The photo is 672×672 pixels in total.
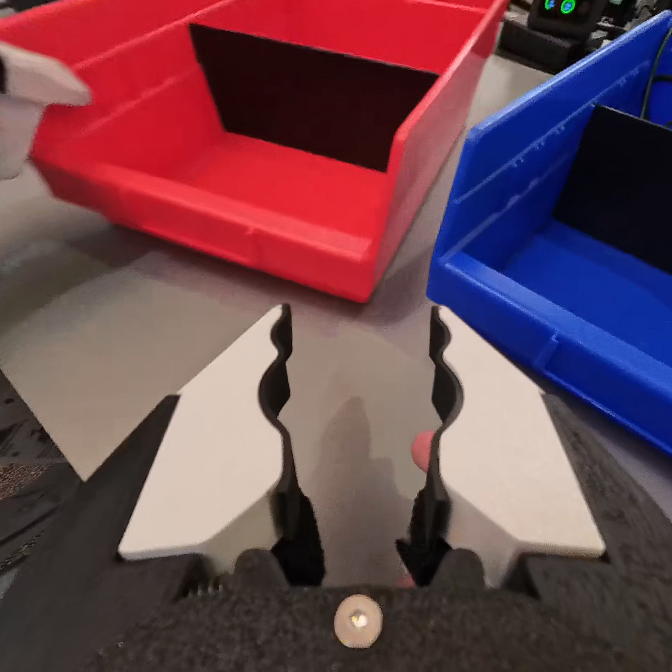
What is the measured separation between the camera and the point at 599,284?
0.783 ft

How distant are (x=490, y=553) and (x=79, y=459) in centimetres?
18.0

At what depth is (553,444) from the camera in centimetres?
7.5

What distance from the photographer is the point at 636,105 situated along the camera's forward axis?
0.964ft

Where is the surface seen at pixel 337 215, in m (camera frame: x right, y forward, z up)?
(0.003, 0.281, 0.083)

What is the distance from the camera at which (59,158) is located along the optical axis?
22.8 centimetres

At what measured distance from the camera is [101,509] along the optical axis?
69 mm

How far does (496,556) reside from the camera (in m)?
0.061

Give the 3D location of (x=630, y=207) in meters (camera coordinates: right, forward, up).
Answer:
(0.187, 0.237, 0.080)

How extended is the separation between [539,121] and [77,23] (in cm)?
25.2

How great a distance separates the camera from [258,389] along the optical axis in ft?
0.309

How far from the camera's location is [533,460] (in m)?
0.072

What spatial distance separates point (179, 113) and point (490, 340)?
277mm

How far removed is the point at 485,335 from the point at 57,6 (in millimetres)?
282

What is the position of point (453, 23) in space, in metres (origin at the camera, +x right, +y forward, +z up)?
(0.099, 0.327, 0.255)

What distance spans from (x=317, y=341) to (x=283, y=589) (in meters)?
0.168

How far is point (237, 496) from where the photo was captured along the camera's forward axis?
0.070m
